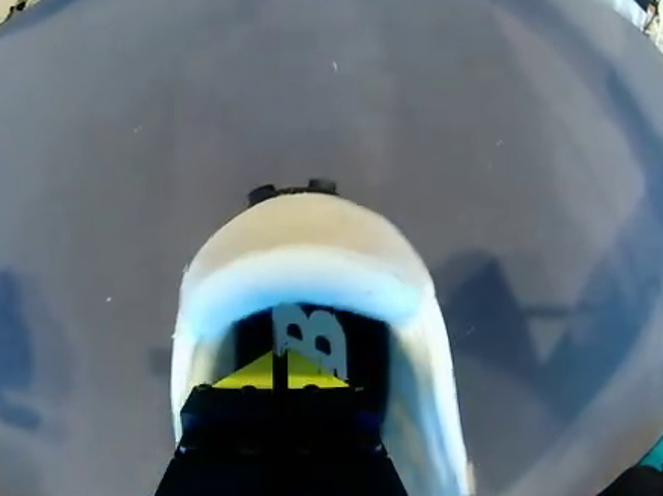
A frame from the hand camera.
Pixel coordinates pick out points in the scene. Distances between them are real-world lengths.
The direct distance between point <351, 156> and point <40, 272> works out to 221 mm.
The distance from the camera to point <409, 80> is 186 mm.
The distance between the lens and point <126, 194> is 162 mm.
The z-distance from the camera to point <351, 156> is 176 mm.
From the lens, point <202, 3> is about 182 mm away.
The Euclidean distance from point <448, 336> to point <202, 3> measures 293 mm.
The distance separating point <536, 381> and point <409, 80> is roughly 219 mm.
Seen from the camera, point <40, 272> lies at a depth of 150 mm.
